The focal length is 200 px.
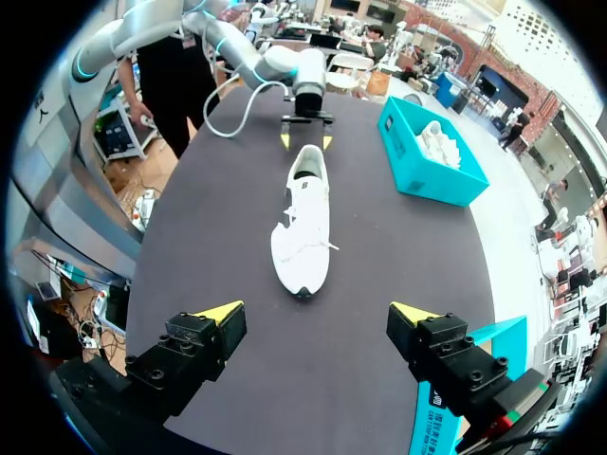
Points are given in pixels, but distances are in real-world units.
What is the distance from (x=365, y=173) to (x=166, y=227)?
0.54 m

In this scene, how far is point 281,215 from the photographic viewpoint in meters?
0.43

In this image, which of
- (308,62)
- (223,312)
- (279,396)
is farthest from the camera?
(308,62)

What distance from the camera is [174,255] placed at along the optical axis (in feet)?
1.13

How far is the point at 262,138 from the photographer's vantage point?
0.54 m

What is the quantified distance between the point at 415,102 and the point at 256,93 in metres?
1.44

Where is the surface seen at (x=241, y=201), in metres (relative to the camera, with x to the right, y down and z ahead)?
(-0.174, -0.072, 0.430)

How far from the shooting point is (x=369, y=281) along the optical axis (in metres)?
0.39

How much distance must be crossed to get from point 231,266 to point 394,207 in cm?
41.5

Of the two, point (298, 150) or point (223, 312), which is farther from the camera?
point (298, 150)

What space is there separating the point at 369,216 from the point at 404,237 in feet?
0.34

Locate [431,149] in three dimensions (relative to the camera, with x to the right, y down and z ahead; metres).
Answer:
(0.400, -0.295, 0.578)

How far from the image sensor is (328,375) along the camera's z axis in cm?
29.7

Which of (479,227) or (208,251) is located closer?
(208,251)

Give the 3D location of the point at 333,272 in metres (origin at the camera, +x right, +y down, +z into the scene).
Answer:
(0.031, 0.079, 0.391)

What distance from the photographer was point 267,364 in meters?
0.29

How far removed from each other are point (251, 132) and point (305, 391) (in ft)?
2.25

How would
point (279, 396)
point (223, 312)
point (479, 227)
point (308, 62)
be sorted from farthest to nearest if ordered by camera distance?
point (479, 227) → point (308, 62) → point (279, 396) → point (223, 312)

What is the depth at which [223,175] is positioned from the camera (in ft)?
1.49

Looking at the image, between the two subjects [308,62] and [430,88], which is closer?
[308,62]

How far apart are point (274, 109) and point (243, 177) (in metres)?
0.36

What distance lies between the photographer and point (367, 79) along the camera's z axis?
2022 mm

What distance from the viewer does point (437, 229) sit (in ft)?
1.61
